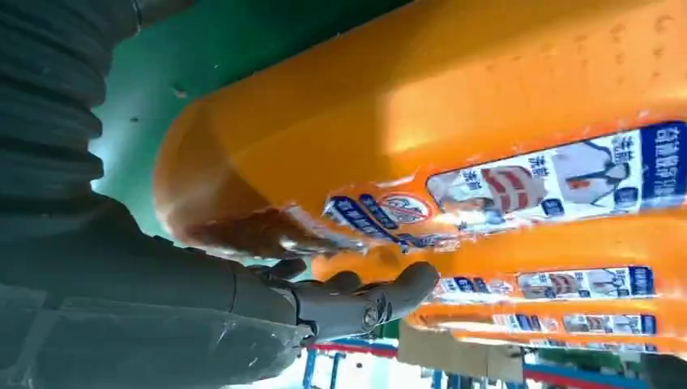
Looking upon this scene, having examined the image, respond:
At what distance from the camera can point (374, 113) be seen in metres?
0.087

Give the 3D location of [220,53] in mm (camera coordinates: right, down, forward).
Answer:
(-49, -57, 139)

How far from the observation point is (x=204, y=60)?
0.144m

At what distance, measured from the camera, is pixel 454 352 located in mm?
707

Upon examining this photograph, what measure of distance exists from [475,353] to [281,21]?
729mm

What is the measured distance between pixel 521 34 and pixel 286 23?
8.0cm

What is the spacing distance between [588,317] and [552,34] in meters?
0.235

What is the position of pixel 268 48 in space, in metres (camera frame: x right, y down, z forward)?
(-0.029, -0.056, 0.132)

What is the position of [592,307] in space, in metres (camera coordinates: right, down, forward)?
(0.159, 0.071, 0.222)

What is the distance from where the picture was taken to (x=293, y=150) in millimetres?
100

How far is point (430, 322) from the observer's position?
0.296 metres

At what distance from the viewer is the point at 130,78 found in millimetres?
161

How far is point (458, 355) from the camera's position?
70.0cm

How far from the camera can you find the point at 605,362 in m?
1.797

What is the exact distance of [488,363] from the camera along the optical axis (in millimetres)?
680

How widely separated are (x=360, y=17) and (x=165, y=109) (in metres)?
0.120
